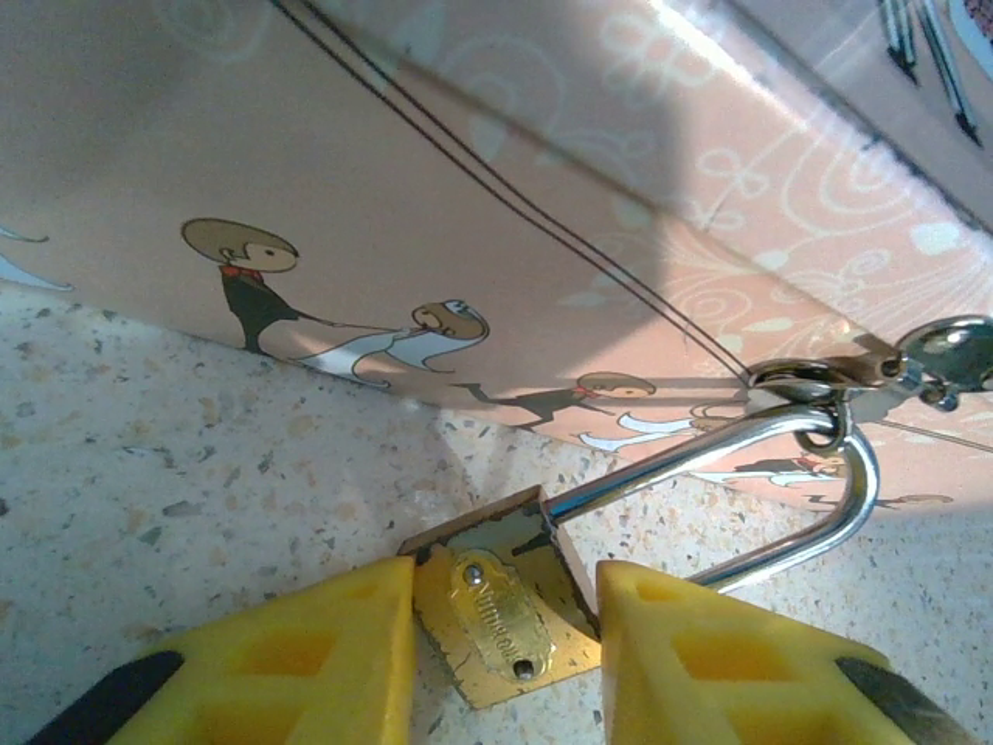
Down or up — which way should the gripper shift in the frame to retreat from the pink box located at (x=466, y=187)? Answer: Down
can you tell me if the small brass padlock located at (x=494, y=618) is down or up from the pink box located at (x=466, y=187) in the picture? Answer: Down
To be at the pink box located at (x=466, y=187), must the small brass padlock located at (x=494, y=618) go farther from the camera or closer to it? Answer: Closer
